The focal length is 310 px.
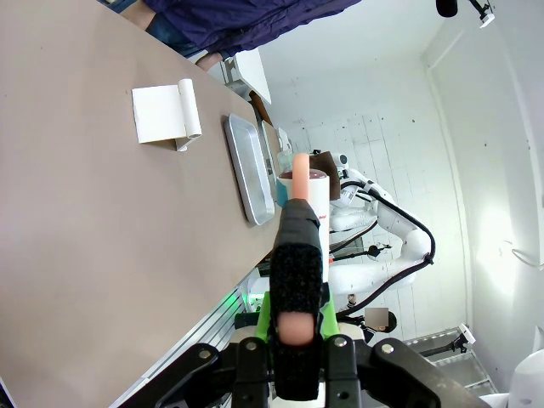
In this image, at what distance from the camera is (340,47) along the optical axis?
123.42 inches

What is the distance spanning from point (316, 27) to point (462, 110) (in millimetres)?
1758

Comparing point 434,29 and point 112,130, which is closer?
point 112,130

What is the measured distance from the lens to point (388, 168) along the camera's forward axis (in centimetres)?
364.1

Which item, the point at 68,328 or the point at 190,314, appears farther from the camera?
the point at 190,314

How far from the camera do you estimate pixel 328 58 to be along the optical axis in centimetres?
338.7

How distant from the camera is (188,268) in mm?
555

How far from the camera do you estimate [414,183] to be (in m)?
3.568

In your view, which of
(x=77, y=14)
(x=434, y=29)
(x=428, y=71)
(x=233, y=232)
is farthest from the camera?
(x=428, y=71)

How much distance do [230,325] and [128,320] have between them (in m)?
0.659

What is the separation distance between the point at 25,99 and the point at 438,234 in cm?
408.9

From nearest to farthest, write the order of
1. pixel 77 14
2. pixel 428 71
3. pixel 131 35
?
pixel 77 14 < pixel 131 35 < pixel 428 71

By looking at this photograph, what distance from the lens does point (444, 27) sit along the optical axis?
2.455 m

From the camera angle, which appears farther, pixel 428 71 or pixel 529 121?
pixel 428 71

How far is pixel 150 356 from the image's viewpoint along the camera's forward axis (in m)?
0.387

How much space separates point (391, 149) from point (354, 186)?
2697mm

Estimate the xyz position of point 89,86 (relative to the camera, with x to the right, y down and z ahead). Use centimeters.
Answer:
(-26.9, -17.9, 37.3)

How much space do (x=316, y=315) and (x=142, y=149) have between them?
475 millimetres

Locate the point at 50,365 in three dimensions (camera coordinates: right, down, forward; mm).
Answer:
(-229, 162, 229)

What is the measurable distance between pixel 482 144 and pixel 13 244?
3.294 metres

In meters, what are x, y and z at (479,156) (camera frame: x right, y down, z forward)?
(2.085, -0.521, 2.592)

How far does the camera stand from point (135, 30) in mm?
500

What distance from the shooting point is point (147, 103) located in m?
0.486
